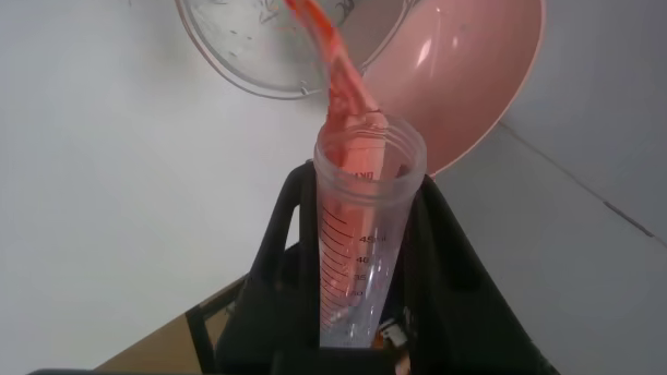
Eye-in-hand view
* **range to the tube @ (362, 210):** 11 cm.
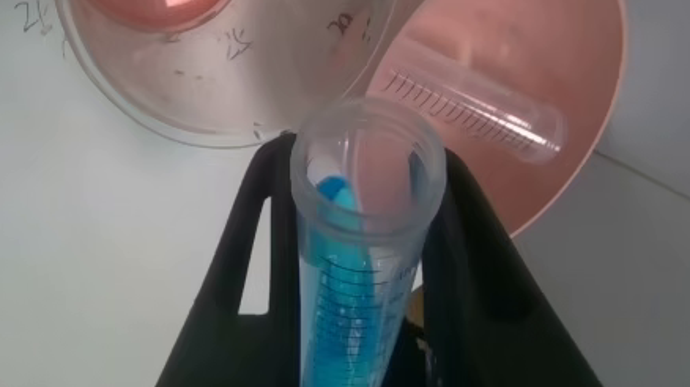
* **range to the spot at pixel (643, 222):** 42 cm.
